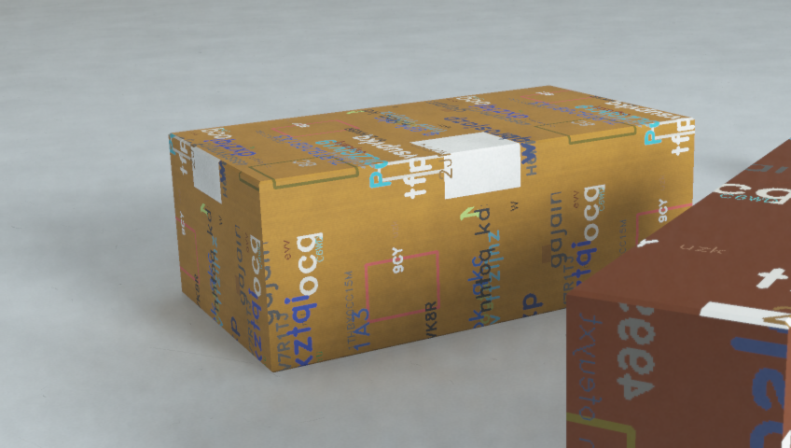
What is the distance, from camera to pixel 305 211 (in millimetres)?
382

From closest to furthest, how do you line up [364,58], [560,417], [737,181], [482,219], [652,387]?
[652,387], [737,181], [560,417], [482,219], [364,58]

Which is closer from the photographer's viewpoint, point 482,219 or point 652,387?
point 652,387

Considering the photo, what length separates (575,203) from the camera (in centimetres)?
42.8

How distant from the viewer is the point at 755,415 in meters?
0.20

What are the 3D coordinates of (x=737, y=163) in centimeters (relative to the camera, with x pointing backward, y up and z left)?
(-64.1, 3.1, -17.8)

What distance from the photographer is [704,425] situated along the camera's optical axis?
0.662 ft

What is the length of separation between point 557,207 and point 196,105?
49.7 cm

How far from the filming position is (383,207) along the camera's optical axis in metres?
0.39

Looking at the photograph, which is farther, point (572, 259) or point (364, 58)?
point (364, 58)

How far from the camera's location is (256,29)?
131.6 centimetres

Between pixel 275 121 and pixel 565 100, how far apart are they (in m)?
0.12

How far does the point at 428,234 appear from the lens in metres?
0.40

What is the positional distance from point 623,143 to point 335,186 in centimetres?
11.1

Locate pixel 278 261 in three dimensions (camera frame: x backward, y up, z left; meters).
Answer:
(-0.381, -0.012, 0.036)

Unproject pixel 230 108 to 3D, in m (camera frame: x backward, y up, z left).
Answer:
(-0.854, 0.080, 0.114)

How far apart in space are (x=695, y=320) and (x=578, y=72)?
773 millimetres

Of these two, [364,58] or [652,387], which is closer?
[652,387]

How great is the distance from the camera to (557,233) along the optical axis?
42.8 centimetres

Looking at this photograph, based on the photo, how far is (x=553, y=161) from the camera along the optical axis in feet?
1.38

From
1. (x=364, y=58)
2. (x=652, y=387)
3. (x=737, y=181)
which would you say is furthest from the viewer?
(x=364, y=58)

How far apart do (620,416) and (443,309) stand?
0.20 metres

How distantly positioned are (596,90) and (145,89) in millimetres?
344
